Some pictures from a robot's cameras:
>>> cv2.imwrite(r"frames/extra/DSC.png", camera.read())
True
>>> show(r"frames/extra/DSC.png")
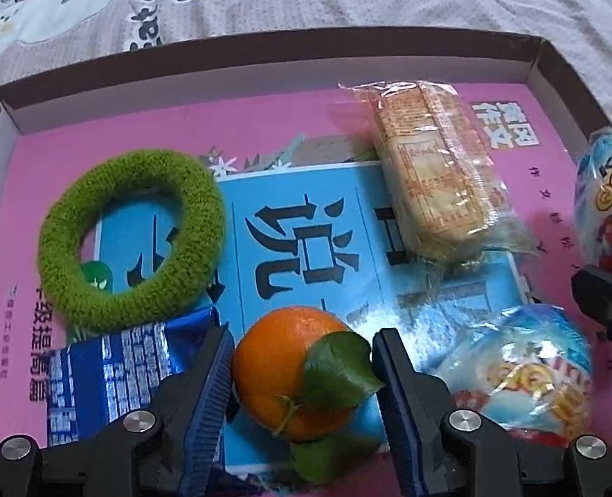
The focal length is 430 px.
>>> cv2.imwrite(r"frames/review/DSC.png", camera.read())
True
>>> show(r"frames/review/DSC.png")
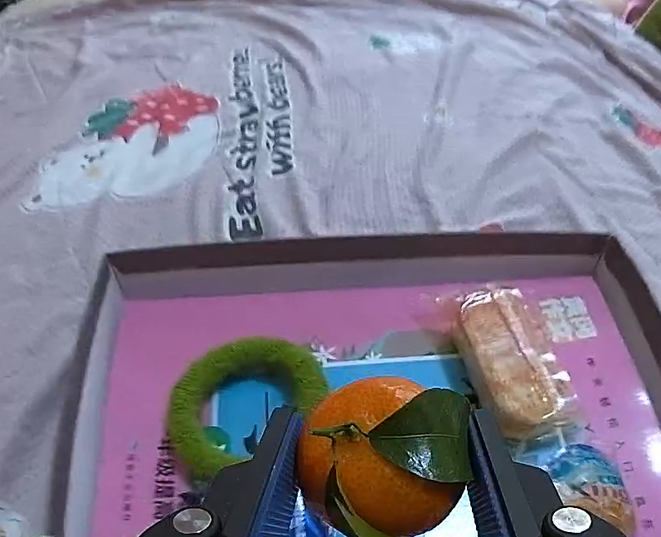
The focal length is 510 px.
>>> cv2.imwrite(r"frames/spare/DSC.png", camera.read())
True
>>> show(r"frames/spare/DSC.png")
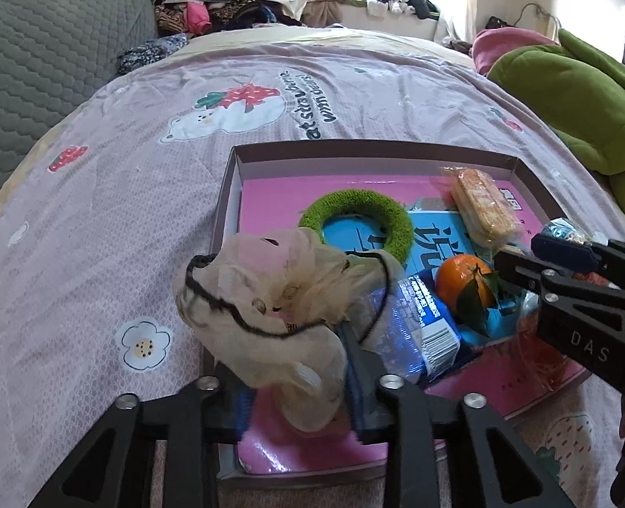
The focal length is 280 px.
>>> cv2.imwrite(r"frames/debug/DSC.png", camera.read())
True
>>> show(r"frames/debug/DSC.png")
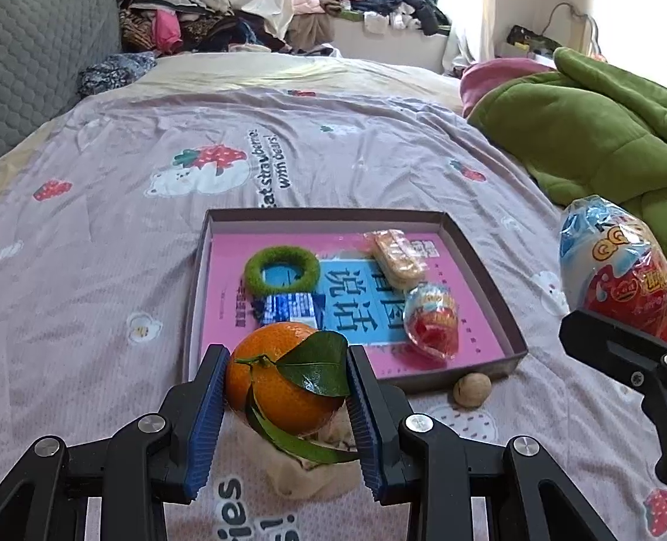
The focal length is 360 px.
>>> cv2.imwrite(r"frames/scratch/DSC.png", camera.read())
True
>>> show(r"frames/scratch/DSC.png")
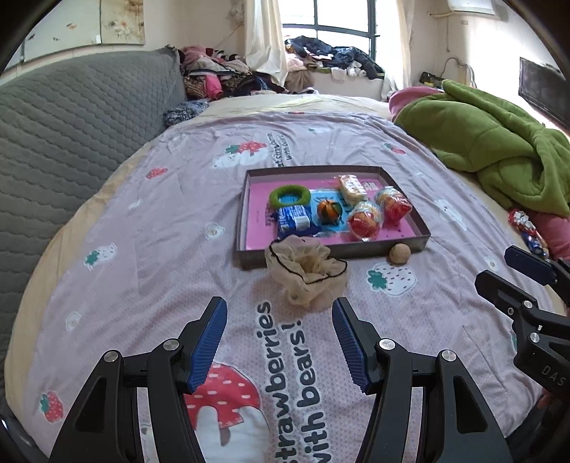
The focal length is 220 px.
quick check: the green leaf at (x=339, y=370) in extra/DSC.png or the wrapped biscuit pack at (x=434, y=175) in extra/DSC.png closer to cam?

The green leaf.

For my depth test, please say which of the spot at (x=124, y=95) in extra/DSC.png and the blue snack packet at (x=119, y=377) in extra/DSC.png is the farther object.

The spot at (x=124, y=95) in extra/DSC.png.

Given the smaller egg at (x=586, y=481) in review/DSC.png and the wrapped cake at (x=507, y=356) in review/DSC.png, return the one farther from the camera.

The wrapped cake.

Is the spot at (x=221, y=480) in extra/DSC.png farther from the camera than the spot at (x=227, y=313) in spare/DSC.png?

Yes.

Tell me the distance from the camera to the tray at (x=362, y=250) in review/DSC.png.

27.8 centimetres.

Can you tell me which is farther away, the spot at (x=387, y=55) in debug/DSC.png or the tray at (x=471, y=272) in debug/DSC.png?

The spot at (x=387, y=55) in debug/DSC.png.

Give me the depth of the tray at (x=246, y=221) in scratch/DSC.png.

36.2 centimetres.

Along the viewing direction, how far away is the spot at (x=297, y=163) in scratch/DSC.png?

50.6 centimetres.

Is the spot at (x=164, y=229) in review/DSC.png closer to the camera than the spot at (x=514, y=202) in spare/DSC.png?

No.

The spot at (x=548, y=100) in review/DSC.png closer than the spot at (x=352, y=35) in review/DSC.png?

Yes.

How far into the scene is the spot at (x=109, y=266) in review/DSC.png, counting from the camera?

26.6 centimetres.

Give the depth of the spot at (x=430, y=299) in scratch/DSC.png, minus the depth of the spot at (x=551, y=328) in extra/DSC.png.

13.6 centimetres.

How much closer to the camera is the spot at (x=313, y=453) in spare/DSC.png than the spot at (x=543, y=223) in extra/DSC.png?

6.3 centimetres.

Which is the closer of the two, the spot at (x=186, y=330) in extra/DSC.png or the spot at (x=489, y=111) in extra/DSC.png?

The spot at (x=186, y=330) in extra/DSC.png.

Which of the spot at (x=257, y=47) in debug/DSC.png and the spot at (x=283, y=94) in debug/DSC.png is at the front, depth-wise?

The spot at (x=283, y=94) in debug/DSC.png.

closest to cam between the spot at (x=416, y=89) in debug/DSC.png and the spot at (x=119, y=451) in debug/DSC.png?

The spot at (x=119, y=451) in debug/DSC.png.

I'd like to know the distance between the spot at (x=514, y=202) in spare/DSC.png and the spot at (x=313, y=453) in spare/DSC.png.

27.7 centimetres.

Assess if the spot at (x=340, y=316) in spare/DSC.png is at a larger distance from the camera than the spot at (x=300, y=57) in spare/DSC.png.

No.

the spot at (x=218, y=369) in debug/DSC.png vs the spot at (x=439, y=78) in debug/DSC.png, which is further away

The spot at (x=439, y=78) in debug/DSC.png.

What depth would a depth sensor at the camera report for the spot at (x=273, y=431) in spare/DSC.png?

11.1 centimetres.

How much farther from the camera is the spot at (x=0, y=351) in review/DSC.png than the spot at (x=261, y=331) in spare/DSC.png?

16.7 centimetres.

